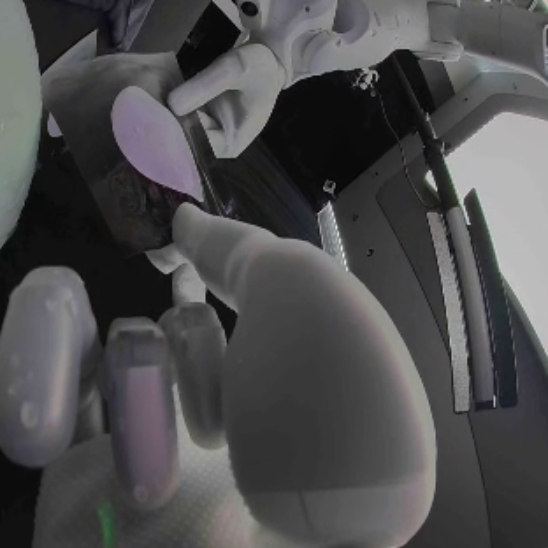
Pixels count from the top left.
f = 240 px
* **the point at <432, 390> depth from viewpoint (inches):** 45
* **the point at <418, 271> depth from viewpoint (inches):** 62
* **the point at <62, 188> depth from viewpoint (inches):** 22
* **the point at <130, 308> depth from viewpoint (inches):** 25
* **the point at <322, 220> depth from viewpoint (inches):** 110
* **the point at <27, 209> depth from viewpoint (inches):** 17
